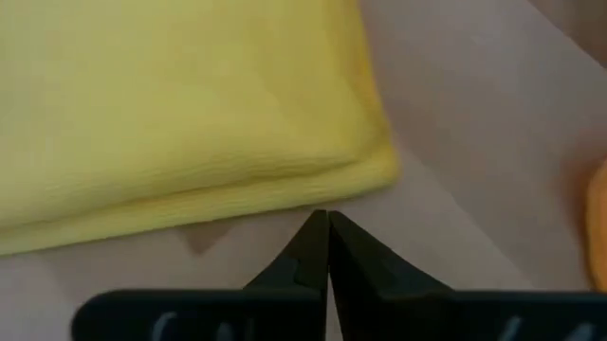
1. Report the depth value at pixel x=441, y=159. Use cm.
12.8cm.
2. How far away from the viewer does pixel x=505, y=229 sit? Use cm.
12.2cm.
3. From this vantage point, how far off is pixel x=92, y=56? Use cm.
12.6cm.
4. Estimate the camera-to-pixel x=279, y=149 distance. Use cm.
11.4cm.
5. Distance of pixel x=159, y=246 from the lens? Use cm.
12.2cm.
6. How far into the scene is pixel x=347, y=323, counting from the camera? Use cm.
7.9cm.
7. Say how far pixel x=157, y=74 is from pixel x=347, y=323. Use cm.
11.4cm.
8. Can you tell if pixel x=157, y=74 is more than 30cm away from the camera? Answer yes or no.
No.
